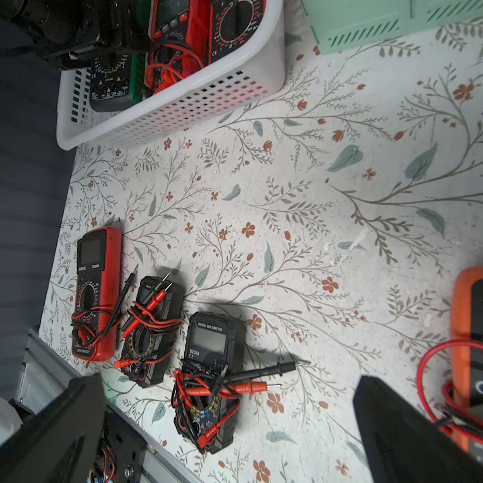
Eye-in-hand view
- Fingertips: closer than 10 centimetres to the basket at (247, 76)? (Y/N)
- N
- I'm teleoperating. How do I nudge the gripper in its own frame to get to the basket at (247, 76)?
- right: 1.3 centimetres, up: 10.1 centimetres, forward: 24.8 centimetres
